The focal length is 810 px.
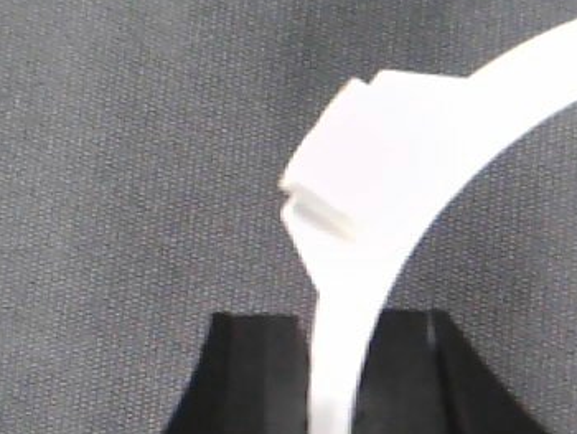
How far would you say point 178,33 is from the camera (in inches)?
10.71

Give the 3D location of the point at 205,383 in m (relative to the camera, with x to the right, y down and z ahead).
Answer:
(-0.010, 0.020, 0.099)

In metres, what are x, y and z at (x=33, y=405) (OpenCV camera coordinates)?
(-0.082, 0.060, 0.276)

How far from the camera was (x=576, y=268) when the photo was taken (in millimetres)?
253

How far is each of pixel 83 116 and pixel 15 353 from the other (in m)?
0.081

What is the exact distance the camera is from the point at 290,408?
0.097m

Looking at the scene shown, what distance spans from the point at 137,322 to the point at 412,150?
18.4 centimetres

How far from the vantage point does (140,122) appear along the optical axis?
0.896ft

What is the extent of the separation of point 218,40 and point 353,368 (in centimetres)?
18.9

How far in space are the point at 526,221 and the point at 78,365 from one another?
0.497ft

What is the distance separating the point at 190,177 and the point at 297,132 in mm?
38

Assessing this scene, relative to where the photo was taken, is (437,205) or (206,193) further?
(206,193)

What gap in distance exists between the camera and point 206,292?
0.269 meters

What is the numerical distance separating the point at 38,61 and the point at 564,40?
8.44 inches

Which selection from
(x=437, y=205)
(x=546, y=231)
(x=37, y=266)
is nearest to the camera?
(x=437, y=205)

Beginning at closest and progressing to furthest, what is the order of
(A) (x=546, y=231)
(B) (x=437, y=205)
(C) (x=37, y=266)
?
(B) (x=437, y=205) < (A) (x=546, y=231) < (C) (x=37, y=266)

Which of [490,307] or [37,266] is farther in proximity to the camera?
[37,266]

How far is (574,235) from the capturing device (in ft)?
0.832

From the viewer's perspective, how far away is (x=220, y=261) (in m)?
0.269

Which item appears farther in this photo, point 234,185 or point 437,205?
point 234,185

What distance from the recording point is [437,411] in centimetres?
9.3

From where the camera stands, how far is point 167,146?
27.2cm

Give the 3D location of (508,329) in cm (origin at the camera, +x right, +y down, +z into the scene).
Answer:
(6.9, 3.5, 25.6)
